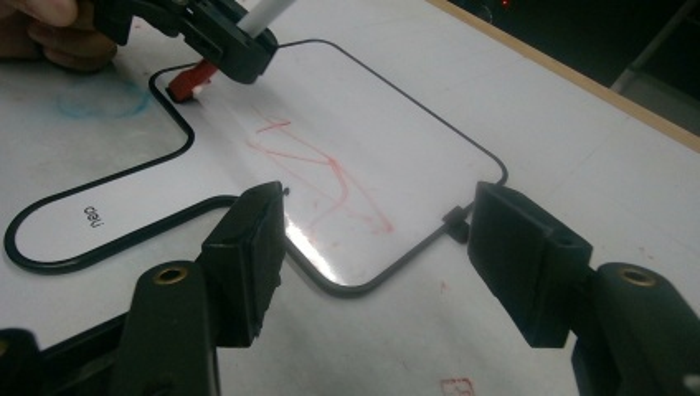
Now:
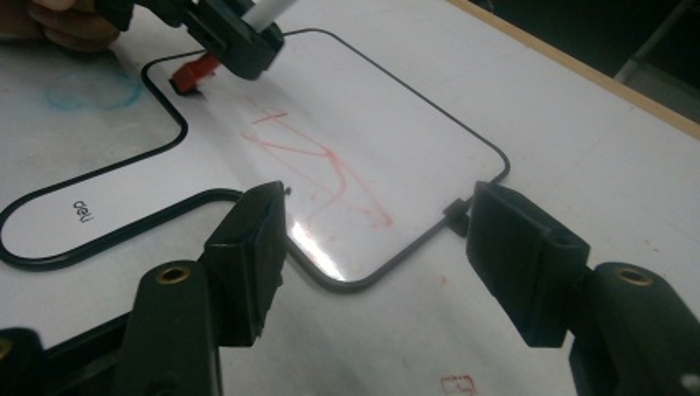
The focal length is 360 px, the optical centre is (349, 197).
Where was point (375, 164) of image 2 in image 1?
[376, 172]
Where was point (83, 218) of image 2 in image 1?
[94, 223]
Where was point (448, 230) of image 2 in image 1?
[447, 236]
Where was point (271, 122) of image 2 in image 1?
[275, 131]
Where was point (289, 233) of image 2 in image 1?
[290, 235]
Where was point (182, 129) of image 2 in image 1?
[189, 137]
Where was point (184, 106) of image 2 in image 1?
[185, 114]
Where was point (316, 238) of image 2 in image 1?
[319, 244]
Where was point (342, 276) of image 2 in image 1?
[344, 281]
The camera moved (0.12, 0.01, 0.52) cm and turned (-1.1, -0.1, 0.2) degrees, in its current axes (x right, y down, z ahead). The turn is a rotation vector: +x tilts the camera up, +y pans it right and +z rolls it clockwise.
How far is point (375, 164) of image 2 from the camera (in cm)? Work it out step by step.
In image 1: (376, 172)
Lens distortion: small
Corrected for the turn = (376, 172) rotated by (1.1, 0.1, -0.2) degrees = (377, 165)
Parallax in x = 377 - 375 = 2 px, too small to triangulate
Depth ≈ 21.0 cm
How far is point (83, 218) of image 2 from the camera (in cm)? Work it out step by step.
In image 1: (94, 223)
Lens distortion: small
Corrected for the turn = (94, 223) rotated by (1.1, 0.1, -0.2) degrees = (95, 217)
Parallax in x = 95 - 83 = 12 px
Pixels from centre = 95 - 349 = -254 px
Depth = (focal length · move right - pixels from centre · move ahead) / parallax = (360 · 0.12 - (-254) · 0.52) / 12 = (43.2 - (-132.08)) / 12 = 175.28 / 12 = 14.6 cm
